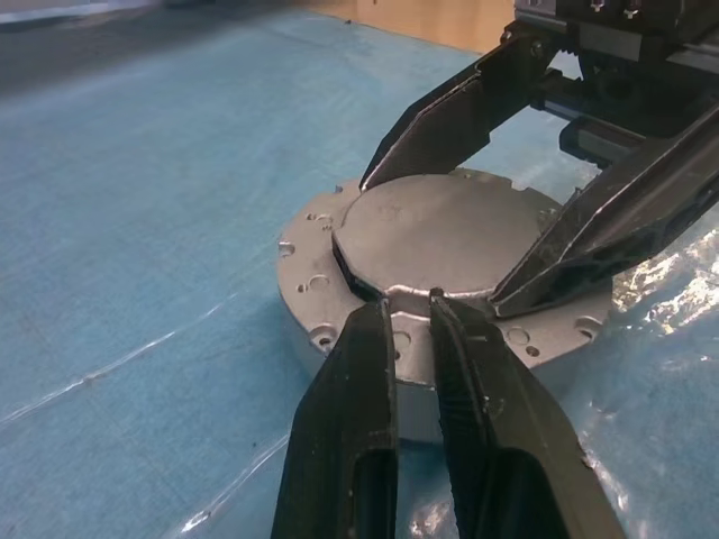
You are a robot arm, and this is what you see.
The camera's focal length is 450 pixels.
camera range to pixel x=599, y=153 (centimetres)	13.3
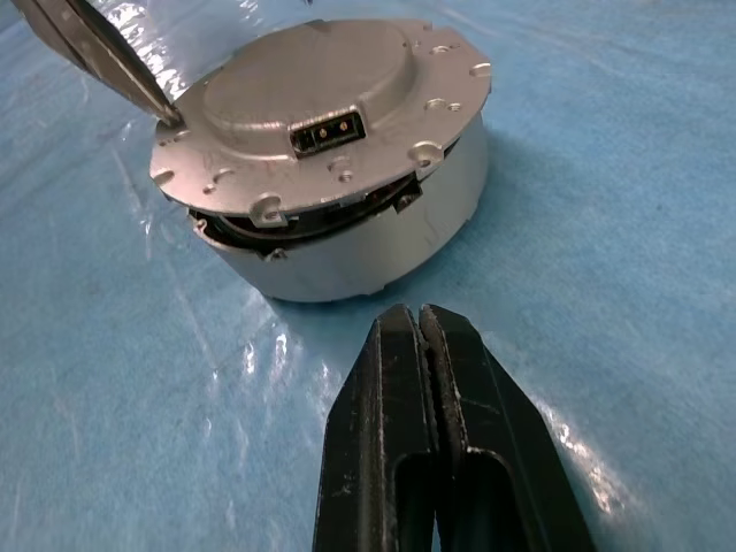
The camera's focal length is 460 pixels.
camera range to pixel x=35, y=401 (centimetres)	15.5
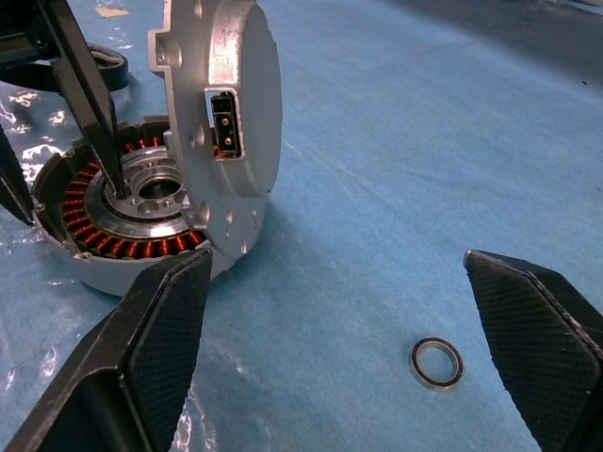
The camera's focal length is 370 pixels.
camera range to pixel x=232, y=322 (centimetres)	14.8
